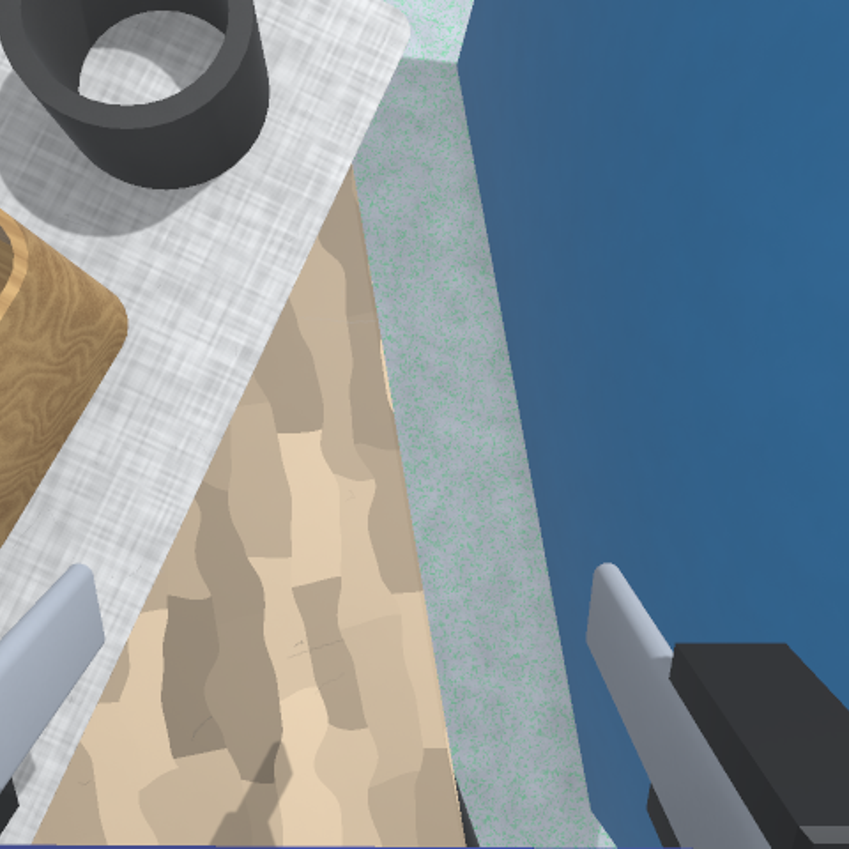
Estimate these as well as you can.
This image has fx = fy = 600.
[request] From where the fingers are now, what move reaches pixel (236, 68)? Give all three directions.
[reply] 50 mm left, 125 mm up and 157 mm forward.
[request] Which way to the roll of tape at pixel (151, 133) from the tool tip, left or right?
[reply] Left.
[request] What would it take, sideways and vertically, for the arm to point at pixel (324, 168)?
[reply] 23 mm left and 94 mm up.
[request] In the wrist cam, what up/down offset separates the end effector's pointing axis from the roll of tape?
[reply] 102 mm up.
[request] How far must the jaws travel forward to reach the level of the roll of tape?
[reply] 149 mm.
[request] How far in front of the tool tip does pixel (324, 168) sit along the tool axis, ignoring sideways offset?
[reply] 198 mm.
